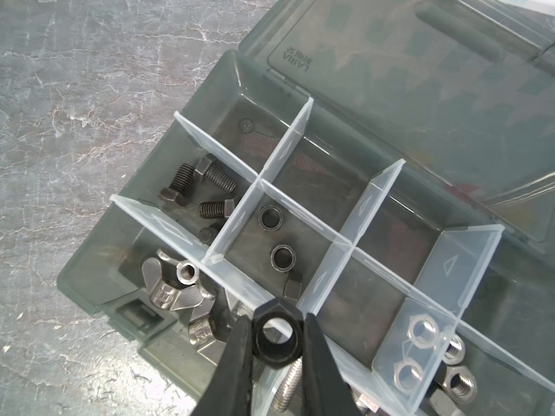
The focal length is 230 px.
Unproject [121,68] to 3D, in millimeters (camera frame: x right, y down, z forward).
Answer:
(-153, -129, 224)

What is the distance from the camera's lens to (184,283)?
18.2cm

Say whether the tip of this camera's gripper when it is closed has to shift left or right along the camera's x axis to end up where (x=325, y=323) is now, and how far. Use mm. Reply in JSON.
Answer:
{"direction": "right", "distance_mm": 40}

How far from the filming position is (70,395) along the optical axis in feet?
0.63

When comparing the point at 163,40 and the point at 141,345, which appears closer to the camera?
the point at 141,345

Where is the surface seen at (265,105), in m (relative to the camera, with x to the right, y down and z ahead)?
(-0.011, -0.088, 0.211)

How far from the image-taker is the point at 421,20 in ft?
0.74

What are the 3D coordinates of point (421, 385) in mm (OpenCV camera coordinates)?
(83, 96, 139)

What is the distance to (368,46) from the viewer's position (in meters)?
0.22

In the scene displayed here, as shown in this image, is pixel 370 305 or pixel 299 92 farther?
pixel 370 305

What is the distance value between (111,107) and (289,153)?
0.574ft

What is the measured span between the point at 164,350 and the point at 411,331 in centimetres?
17.3

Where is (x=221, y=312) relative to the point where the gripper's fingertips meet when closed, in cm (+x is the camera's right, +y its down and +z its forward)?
(-4.4, 3.1, 9.4)

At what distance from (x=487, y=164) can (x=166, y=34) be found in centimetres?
32.8

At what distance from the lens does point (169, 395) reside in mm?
191

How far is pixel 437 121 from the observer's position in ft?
0.70

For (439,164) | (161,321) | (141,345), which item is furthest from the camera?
(439,164)

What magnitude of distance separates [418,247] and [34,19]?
426mm

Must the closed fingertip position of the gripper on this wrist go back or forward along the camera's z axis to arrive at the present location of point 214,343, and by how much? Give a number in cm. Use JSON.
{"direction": "forward", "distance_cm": 8.2}

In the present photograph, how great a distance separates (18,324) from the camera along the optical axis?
0.20m

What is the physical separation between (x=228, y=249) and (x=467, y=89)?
26.3cm

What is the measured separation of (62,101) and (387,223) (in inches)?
12.62

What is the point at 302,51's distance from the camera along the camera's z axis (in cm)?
20.7

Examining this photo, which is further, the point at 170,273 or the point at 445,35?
the point at 445,35

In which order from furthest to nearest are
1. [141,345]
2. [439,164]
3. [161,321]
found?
[439,164]
[161,321]
[141,345]

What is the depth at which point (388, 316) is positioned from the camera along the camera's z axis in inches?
7.68

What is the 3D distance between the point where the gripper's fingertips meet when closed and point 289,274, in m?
0.10
